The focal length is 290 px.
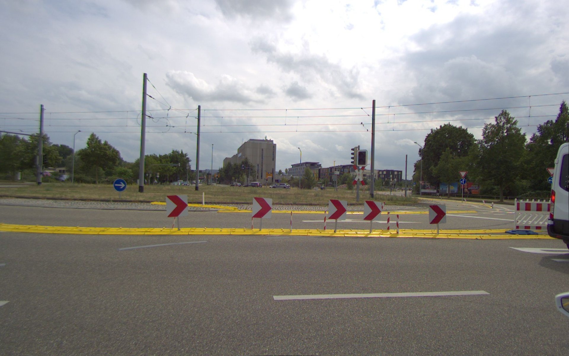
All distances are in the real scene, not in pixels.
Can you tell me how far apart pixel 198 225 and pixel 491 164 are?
46905 mm

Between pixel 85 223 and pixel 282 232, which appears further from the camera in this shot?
pixel 85 223

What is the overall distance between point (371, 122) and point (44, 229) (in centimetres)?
2454

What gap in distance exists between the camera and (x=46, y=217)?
9275mm

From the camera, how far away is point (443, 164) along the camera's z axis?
52.4 m

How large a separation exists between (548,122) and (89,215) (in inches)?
1922

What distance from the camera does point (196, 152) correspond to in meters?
30.8

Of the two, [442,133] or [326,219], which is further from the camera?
[442,133]

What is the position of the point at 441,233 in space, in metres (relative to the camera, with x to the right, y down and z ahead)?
(4.44, 1.46, 8.37)

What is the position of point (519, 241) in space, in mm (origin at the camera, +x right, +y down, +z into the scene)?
(6395, 1607, 7999)

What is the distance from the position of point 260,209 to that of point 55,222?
19.8 ft

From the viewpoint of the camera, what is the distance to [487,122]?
4576 centimetres

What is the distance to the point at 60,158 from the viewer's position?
56672 millimetres

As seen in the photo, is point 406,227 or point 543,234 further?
point 406,227

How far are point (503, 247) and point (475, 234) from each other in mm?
1181

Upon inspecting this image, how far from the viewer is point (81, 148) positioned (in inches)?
2320

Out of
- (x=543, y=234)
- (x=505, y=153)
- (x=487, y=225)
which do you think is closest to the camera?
(x=543, y=234)

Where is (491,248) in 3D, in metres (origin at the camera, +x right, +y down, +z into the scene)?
(4.99, 1.59, 7.10)

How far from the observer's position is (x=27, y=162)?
51.0m

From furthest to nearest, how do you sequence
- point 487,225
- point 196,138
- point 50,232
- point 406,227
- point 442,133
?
point 442,133 → point 196,138 → point 487,225 → point 406,227 → point 50,232

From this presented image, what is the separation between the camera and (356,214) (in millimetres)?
12760

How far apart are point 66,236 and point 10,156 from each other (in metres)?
68.2

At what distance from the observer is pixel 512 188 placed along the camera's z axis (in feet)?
199
